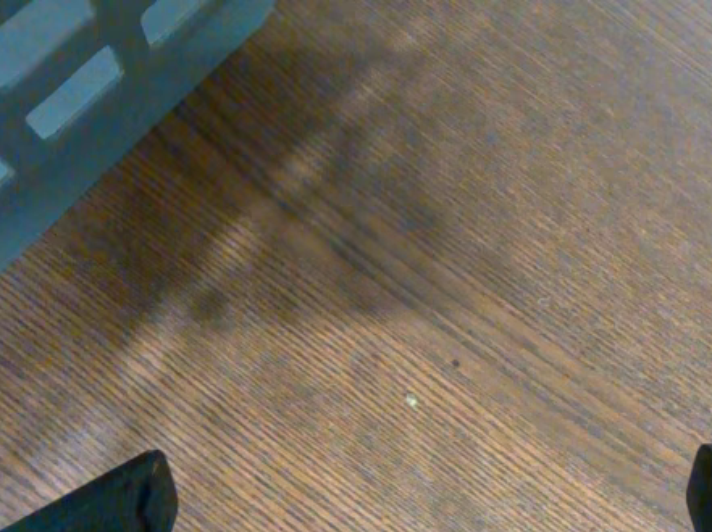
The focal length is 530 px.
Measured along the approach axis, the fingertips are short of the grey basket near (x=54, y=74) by 6 cm.
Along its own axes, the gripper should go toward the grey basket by 9 cm left and 6 cm up.
